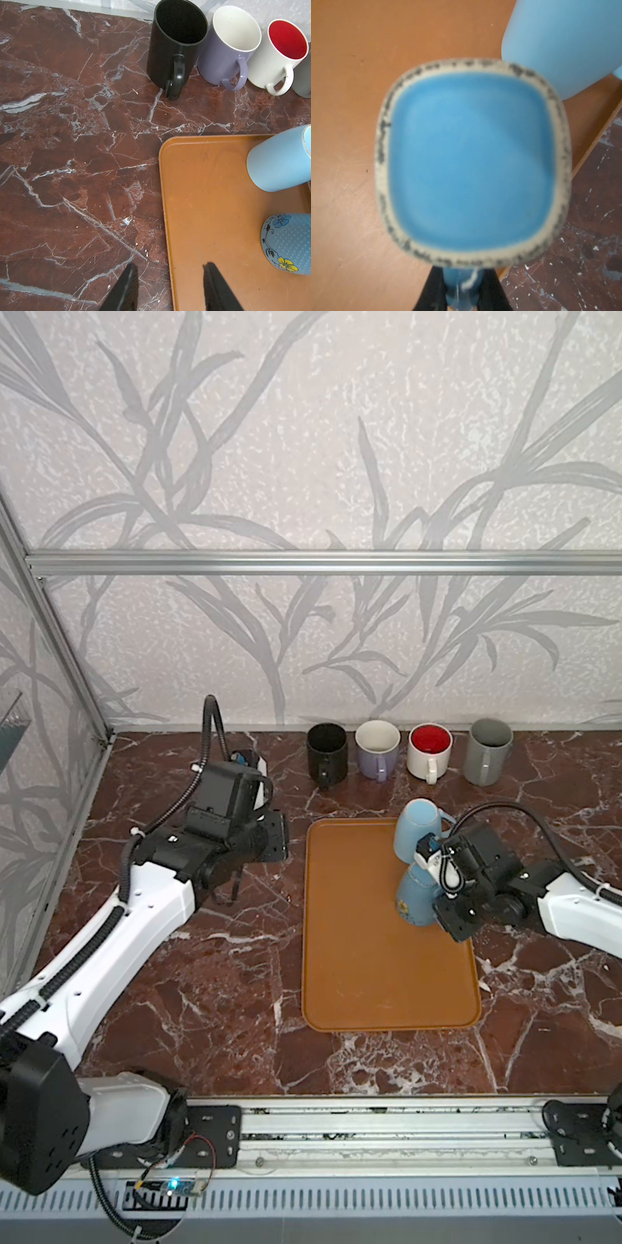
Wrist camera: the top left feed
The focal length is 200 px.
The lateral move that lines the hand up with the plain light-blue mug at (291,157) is 16.6 centimeters right.
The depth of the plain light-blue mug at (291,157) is 26.4 centimeters.
